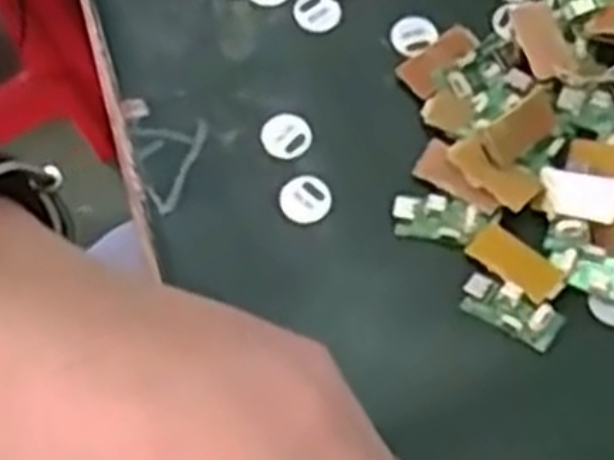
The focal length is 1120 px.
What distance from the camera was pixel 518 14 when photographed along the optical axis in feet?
1.336

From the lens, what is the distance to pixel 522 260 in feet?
1.196

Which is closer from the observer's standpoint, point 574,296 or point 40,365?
point 40,365

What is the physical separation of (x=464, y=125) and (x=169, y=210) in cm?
10.3

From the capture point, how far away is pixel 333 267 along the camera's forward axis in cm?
36.8

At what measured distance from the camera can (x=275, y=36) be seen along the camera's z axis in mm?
402

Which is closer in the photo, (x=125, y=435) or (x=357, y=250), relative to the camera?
(x=125, y=435)

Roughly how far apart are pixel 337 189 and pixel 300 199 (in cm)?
1.3

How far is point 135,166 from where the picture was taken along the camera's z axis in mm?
379

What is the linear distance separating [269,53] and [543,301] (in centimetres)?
13.2

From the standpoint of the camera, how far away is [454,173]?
375mm

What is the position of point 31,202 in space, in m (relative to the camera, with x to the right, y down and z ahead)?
(-0.064, -0.006, 0.264)

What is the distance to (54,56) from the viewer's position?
105.1cm

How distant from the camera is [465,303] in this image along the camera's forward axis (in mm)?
356

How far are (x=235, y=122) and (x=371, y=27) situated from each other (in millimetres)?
63

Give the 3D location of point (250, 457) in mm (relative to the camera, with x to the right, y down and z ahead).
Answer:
(-10, 42, 210)

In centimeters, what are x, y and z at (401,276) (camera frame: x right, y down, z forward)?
(3.1, 1.5, 36.4)

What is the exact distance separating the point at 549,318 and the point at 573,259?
0.025 meters

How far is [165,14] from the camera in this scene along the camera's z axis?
1.327ft

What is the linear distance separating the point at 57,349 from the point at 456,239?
0.176 metres

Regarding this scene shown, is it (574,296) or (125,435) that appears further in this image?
(574,296)
